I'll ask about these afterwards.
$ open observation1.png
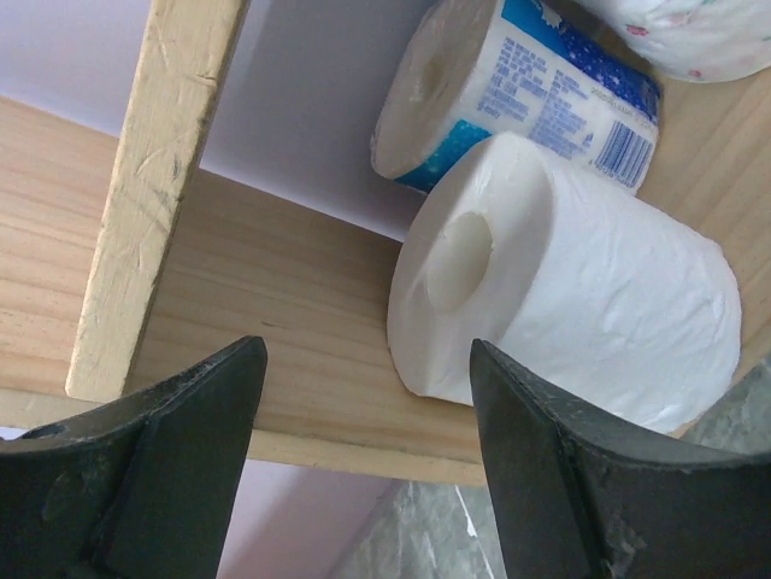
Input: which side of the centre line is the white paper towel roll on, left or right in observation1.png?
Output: Right.
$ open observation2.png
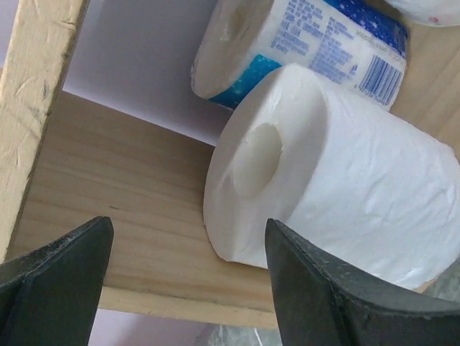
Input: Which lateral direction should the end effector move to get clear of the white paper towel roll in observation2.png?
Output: Left.
